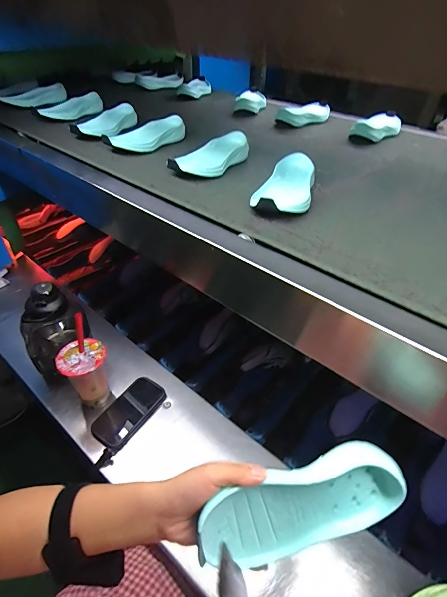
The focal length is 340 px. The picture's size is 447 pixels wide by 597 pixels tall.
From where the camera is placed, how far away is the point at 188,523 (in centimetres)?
32.0

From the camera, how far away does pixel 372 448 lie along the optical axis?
0.340 meters

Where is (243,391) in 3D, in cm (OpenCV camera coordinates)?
(4.7, 22.1, 81.7)

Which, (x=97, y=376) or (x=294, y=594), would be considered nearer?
(x=294, y=594)

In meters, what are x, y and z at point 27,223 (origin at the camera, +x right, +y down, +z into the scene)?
(-0.809, -0.310, 1.410)

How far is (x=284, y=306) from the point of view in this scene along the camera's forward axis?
0.764 metres

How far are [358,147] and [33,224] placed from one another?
4.195 feet

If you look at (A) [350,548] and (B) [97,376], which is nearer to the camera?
(A) [350,548]

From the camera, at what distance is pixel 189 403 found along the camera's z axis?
747 mm

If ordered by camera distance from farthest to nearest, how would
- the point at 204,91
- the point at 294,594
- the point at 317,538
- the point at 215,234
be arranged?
the point at 204,91 > the point at 294,594 > the point at 215,234 > the point at 317,538

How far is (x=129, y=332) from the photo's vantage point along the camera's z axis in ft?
3.193

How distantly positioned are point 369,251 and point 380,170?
0.323 metres

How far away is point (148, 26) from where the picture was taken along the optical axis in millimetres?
975

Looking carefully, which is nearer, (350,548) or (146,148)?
(350,548)

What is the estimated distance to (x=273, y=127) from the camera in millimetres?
905

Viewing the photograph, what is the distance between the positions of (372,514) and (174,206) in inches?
18.32

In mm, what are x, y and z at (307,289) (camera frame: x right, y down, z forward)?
(95, -11, 387)

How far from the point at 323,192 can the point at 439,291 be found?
0.877 ft

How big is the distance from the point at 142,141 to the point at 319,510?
0.704 metres

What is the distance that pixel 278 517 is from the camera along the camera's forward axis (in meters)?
0.332

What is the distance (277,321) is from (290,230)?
1.056 feet

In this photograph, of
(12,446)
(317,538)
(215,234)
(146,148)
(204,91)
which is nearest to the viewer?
(317,538)

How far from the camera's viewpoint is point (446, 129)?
125.6 centimetres
